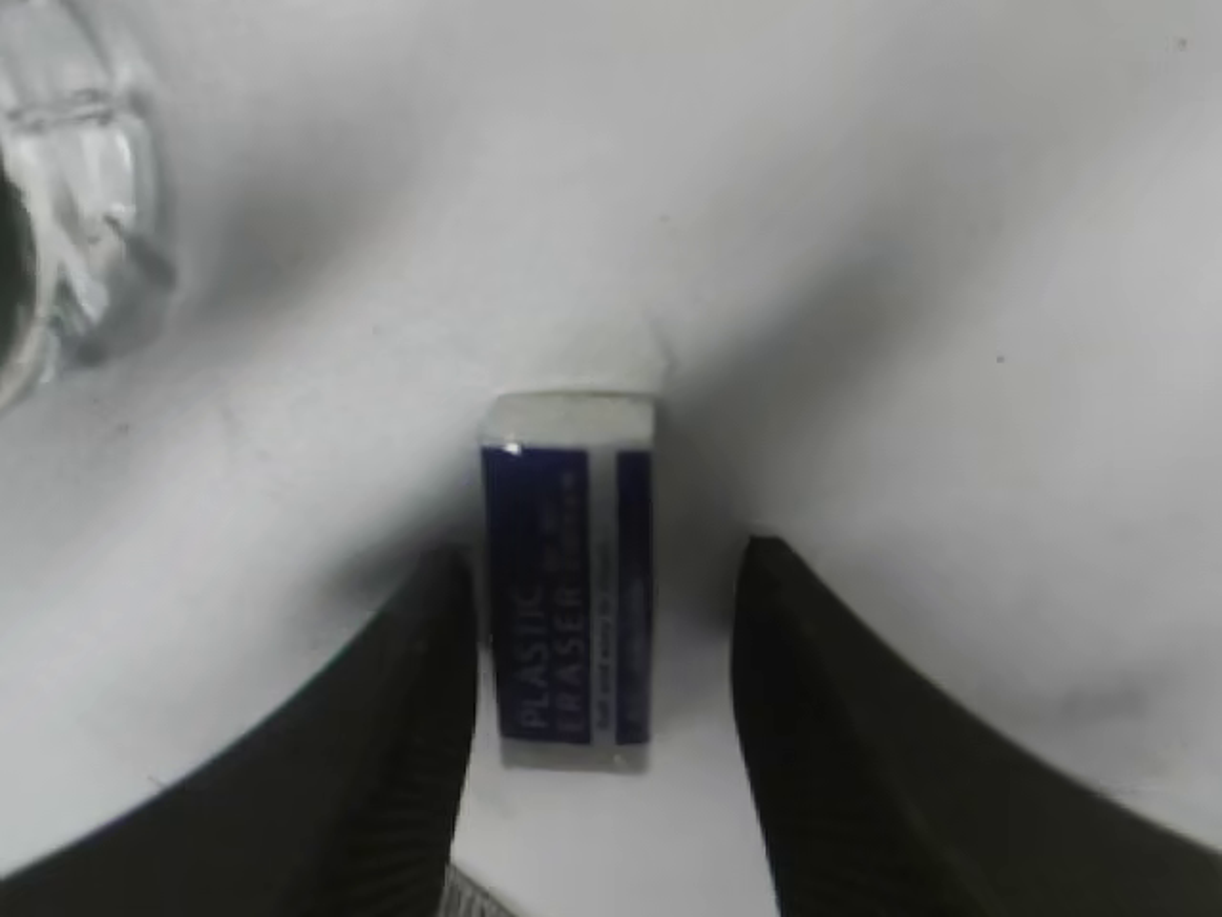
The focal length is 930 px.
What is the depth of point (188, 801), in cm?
6.8
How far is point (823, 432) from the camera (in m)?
0.113
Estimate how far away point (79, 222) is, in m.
0.094
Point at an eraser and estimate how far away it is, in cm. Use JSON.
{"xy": [566, 457], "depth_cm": 10.6}
